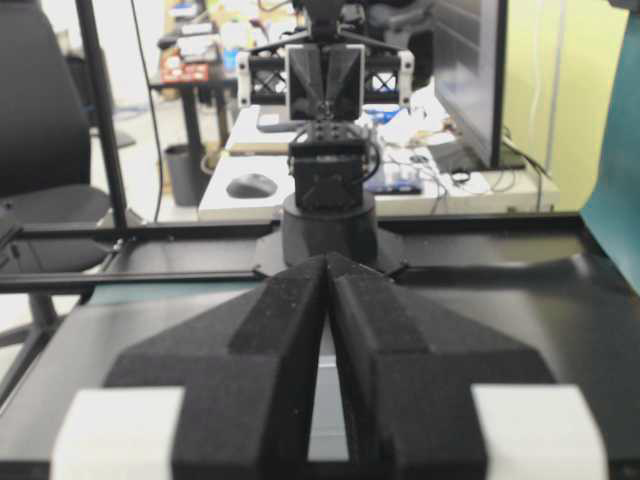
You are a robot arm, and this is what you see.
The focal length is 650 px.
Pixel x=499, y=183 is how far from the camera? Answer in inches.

46.8

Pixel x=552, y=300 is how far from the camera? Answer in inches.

28.4

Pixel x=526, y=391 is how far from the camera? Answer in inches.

3.0

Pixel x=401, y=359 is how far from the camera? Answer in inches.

3.3

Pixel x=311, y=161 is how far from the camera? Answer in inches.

28.3

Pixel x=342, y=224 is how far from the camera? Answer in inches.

28.7

